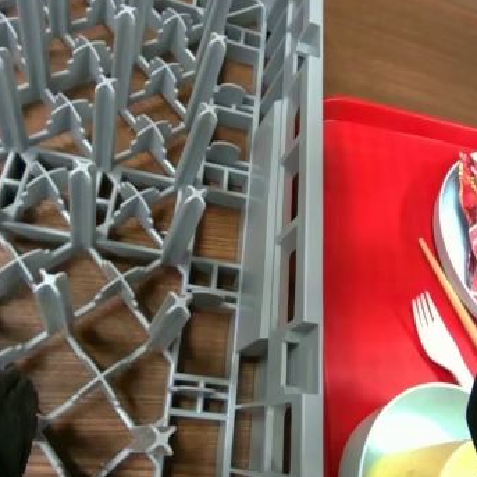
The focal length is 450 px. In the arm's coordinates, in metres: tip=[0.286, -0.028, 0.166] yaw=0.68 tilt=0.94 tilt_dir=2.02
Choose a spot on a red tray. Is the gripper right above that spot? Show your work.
Red tray: at (377, 260)
Going straight down, the gripper lands at: (158, 425)
Gap right in the picture ~ 0.157 m
Gap up in the picture ~ 0.119 m
Picture right, in the arm's axes = (cos(yaw), sin(yaw)) = (cos(0.68), sin(0.68)) = (0.778, 0.629)
Picture up, in the arm's axes = (-sin(yaw), cos(yaw)) = (-0.629, 0.778)
Move = gap right * picture right + gap up * picture up = 0.157 * (0.778, 0.629) + 0.119 * (-0.629, 0.778) = (0.047, 0.191) m
New position = tip + move = (0.286, -0.028) + (0.047, 0.191) = (0.333, 0.163) m
Distance to move = sqrt(0.047**2 + 0.191**2) = 0.197 m
Lined up (within 0.02 m)? 0.197 >= 0.02, so no
